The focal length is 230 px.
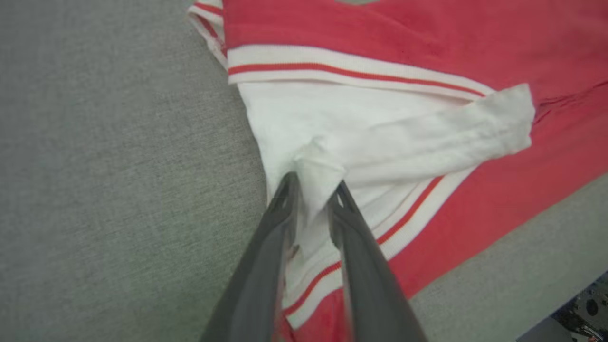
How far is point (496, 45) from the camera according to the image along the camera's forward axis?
0.149m

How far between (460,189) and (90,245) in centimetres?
19.9

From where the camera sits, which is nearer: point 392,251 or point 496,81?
point 392,251

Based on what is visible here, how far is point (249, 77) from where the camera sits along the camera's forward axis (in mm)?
117

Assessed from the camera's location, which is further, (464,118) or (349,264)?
(464,118)

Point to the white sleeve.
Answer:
[380,123]

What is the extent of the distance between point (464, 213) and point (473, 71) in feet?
0.287

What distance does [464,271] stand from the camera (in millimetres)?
131

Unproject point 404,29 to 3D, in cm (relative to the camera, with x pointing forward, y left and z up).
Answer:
(13.5, -6.0, 7.9)

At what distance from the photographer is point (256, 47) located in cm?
11.8

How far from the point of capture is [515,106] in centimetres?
11.9

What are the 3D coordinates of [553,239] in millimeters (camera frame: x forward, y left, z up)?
(144, -166, -51)

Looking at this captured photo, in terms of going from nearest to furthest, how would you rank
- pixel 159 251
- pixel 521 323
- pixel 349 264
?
pixel 349 264, pixel 159 251, pixel 521 323

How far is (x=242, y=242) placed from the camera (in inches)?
4.64

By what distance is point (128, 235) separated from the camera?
0.112 metres

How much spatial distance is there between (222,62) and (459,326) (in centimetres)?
20.2

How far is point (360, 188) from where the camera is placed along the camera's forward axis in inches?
4.72

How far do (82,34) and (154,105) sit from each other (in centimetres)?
6.7
